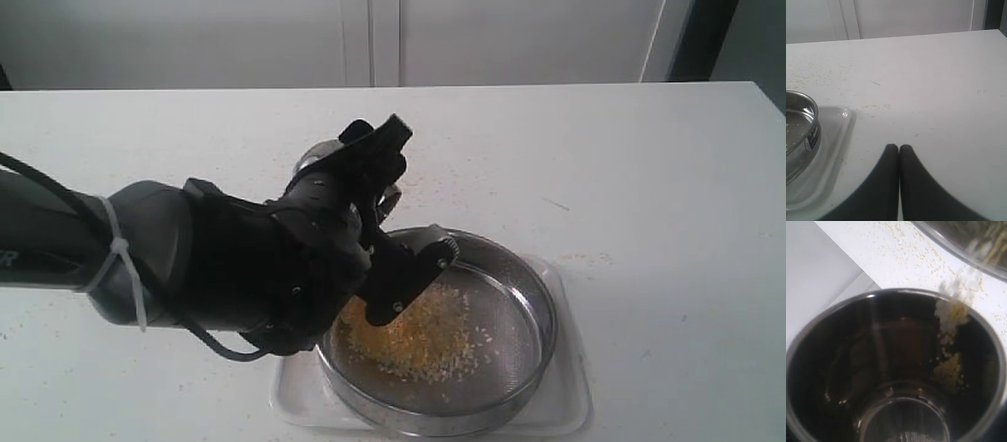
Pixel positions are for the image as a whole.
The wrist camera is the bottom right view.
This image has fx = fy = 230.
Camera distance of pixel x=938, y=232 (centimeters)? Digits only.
12.8
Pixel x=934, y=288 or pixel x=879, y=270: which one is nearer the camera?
pixel x=934, y=288
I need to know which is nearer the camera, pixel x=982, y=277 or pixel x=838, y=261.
pixel x=982, y=277
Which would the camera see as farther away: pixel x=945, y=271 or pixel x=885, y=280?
pixel x=885, y=280
